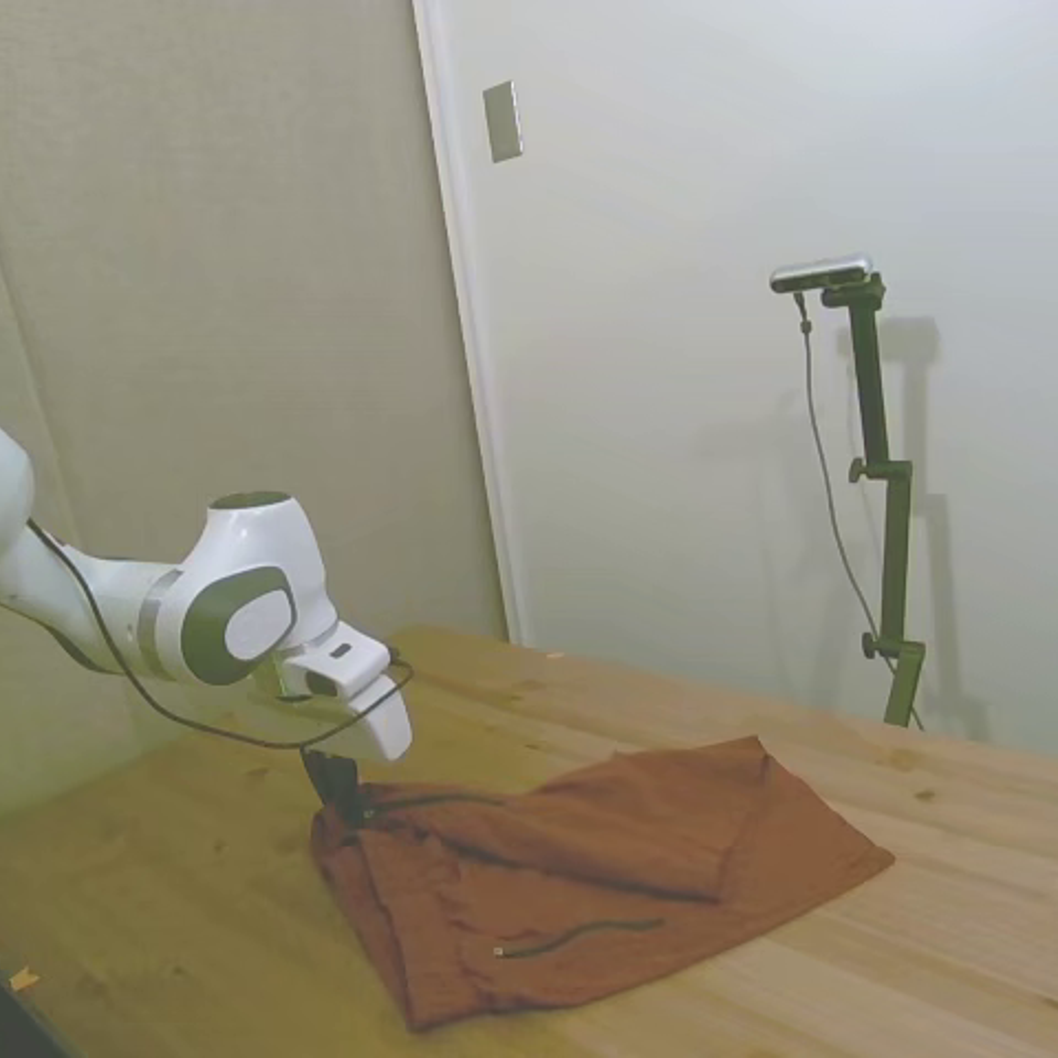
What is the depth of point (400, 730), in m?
0.783
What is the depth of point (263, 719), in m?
0.845
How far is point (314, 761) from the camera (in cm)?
84.5
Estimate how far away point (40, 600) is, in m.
0.656
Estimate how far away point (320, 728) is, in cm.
80.5
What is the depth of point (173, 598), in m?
0.660
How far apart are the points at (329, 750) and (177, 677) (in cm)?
19.5
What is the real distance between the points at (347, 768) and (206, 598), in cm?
26.5
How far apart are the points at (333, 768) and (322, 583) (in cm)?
19.2
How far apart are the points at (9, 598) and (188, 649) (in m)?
0.132
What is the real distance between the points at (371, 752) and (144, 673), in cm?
20.5
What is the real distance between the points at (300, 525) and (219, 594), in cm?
10.6
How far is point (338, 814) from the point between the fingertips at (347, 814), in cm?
1.2
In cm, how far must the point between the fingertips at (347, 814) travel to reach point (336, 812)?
1.6
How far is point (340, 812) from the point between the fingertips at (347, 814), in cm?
1.8
